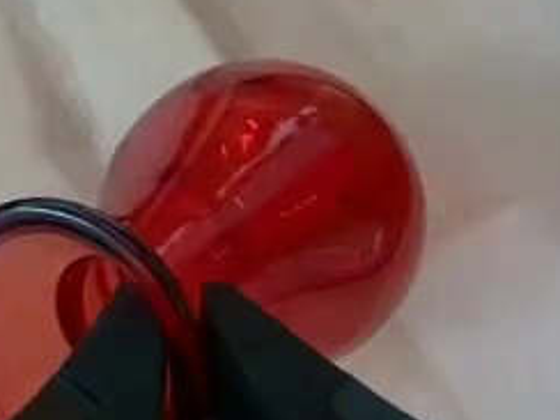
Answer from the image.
| camera-to-point at (379,212) distance | 14.3 cm |
| the point at (102,56) observed depth | 21.8 cm |
| the point at (480,159) z-depth | 21.5 cm |
| camera range to the point at (462,359) | 19.9 cm |
| which nearer the point at (345,377) or the point at (379,384) | The point at (345,377) |
| the point at (379,308) camera range | 14.8 cm |
